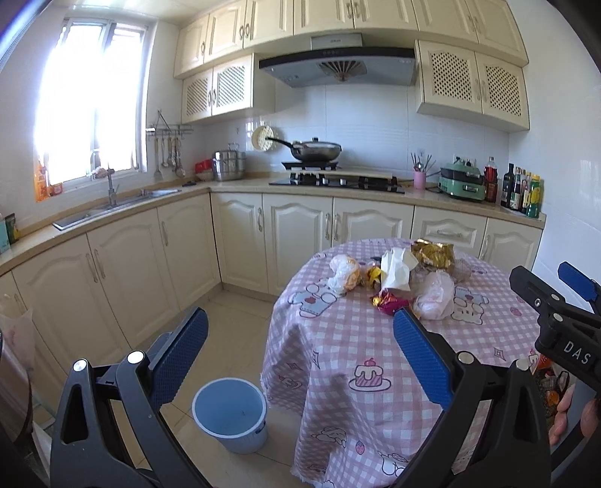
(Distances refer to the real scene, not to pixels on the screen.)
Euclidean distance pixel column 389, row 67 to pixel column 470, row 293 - 126.3 centimeters
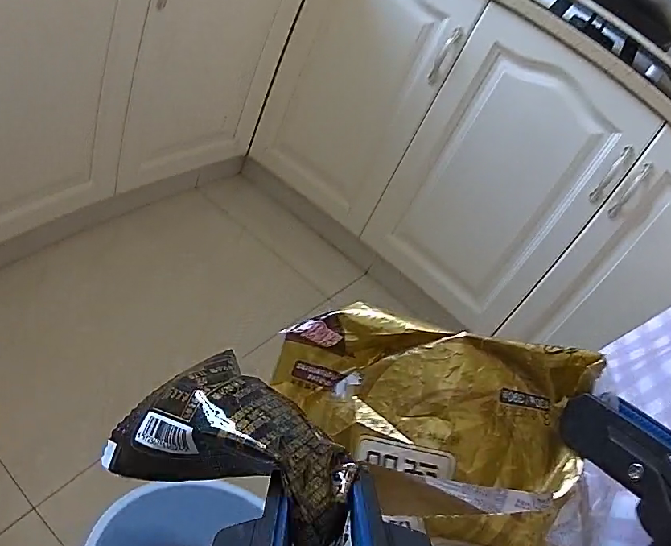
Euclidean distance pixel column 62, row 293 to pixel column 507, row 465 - 94.9 centimeters
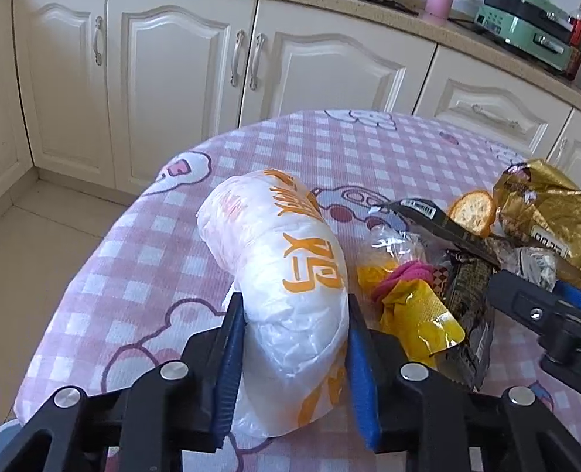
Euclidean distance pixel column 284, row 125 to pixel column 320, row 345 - 24.4 centimeters
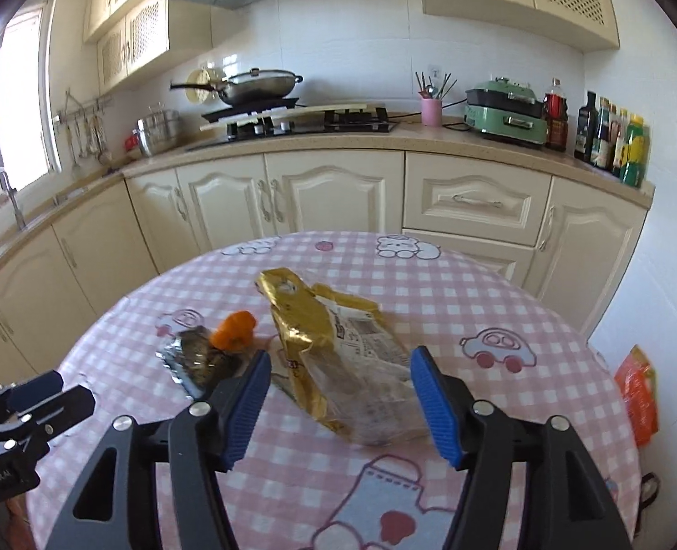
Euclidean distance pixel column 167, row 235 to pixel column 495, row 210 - 126.7 centimeters
